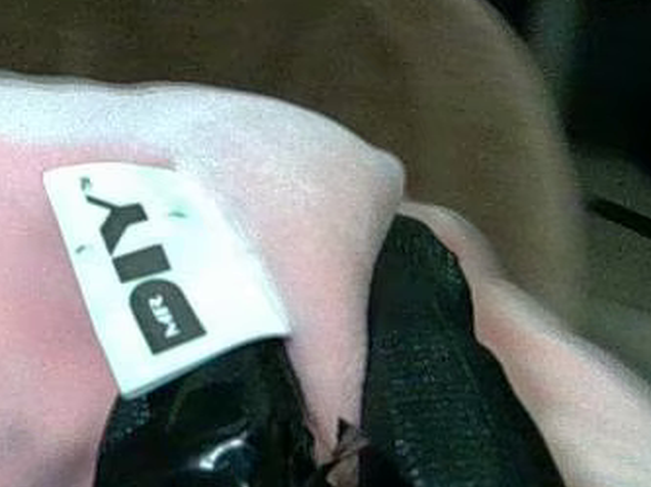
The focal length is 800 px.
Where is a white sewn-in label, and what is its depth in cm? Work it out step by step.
Pixel: (176, 286)
Endpoints: (80, 288), (234, 226)
Size in pixels = √((234 − 80)² + (288 − 226)²) = 166 px
Real size ≈ 1.5 cm
Distance from the camera = focal length × real size ÷ size in pixels = 800 × 1.5 ÷ 166 = 7.2 cm
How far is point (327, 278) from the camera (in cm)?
7.1
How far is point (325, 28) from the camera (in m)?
0.566
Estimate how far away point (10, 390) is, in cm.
9.8
